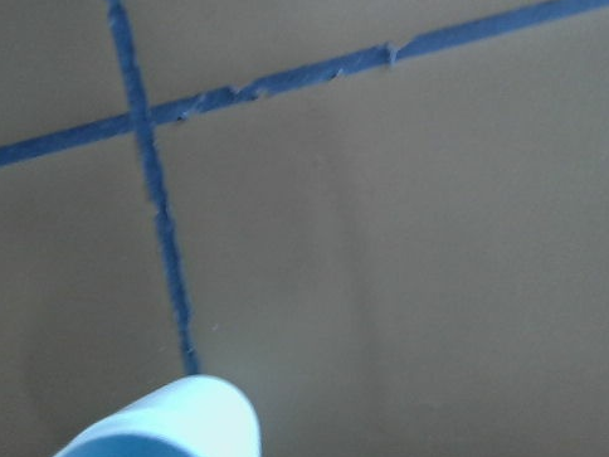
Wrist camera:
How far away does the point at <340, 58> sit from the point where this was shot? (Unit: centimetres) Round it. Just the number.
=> 28
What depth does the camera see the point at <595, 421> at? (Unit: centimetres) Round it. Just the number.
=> 28
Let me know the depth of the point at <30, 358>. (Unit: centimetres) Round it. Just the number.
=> 29
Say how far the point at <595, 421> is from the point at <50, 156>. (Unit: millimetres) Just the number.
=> 292
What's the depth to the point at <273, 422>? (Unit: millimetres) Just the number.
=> 287
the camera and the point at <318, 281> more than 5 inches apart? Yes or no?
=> yes
